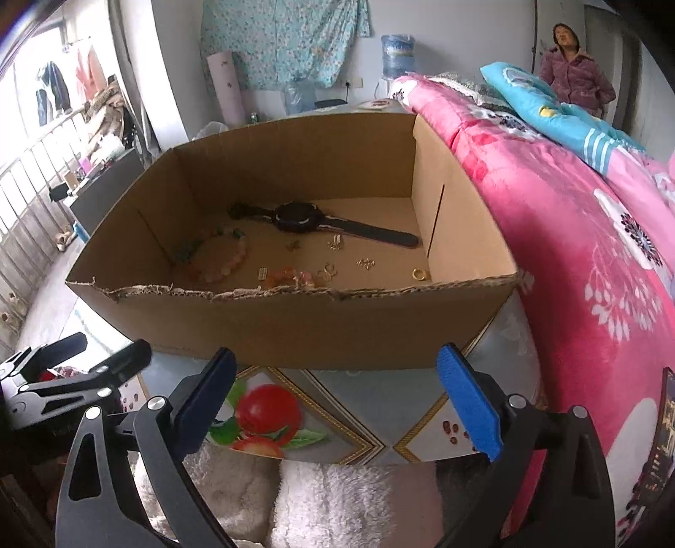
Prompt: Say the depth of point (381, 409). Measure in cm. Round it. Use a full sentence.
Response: The depth of point (381, 409) is 17cm.

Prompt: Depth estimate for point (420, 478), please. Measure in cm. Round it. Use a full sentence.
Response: From the viewpoint of this photo, point (420, 478) is 14cm away.

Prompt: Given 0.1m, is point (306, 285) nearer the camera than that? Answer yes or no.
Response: no

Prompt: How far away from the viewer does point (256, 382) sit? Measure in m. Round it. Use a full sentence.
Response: The estimated depth of point (256, 382) from the camera is 0.19m.

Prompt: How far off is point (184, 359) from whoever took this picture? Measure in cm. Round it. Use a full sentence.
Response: The range from the camera to point (184, 359) is 20cm.

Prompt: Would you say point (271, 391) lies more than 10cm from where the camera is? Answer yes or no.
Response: yes

